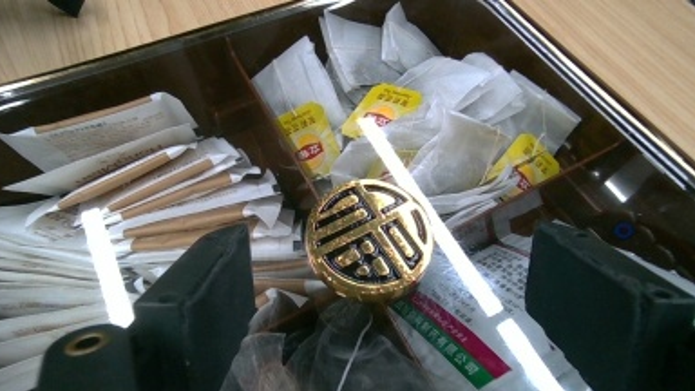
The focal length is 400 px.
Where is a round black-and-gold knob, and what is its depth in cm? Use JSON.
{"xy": [368, 228], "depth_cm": 10.3}
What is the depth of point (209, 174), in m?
0.162
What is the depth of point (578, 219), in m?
0.188
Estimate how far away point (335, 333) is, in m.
0.120
